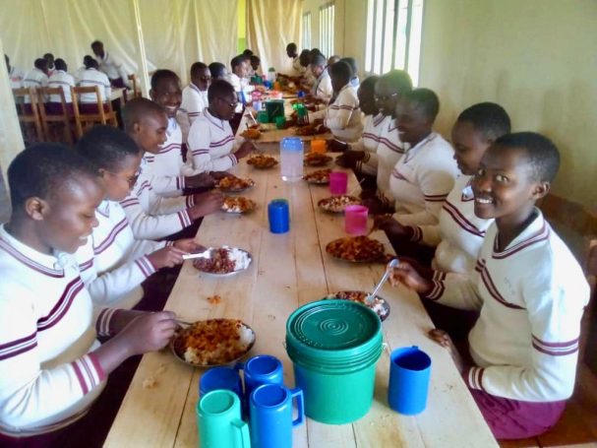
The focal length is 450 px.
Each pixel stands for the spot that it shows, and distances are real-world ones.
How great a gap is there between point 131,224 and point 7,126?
1363 mm

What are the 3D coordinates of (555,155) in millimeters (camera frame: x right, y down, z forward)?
(712, -191, 1248)

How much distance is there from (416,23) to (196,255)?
11.3 feet

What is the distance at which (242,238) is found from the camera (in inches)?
72.6

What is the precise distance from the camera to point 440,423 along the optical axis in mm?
937

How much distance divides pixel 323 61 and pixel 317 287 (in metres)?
5.28

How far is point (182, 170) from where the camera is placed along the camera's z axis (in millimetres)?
3002

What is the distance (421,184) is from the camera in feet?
7.02

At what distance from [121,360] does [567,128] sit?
6.52 feet

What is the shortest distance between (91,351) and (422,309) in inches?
36.8

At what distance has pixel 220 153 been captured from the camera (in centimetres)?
328

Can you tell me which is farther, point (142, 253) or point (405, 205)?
point (405, 205)

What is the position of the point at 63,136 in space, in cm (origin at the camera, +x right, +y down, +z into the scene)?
(-341, -127, 652)

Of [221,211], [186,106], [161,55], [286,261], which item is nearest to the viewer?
[286,261]

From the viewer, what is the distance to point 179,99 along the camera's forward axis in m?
3.33

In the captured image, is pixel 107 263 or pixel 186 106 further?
pixel 186 106

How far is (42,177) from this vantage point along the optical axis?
1096 millimetres

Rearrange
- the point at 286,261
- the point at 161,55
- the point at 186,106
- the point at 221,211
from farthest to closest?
the point at 161,55
the point at 186,106
the point at 221,211
the point at 286,261

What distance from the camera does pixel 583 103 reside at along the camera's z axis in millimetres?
1868

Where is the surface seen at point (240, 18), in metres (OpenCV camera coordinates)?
(-1.51, -5.35, 11.71)

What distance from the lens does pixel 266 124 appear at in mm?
4246

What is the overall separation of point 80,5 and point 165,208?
873cm

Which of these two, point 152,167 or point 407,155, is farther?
point 152,167
